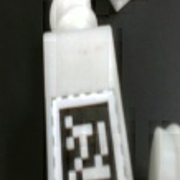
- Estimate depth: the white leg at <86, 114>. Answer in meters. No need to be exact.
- It's 0.10 meters away.
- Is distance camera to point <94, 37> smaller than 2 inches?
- no
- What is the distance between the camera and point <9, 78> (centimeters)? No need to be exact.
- The camera is 14 centimeters from point <9, 78>.
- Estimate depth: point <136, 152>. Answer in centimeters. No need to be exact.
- Somewhere near 13 centimeters.
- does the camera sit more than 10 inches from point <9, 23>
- no
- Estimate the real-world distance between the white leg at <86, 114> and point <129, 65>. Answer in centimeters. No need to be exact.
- 5 centimeters
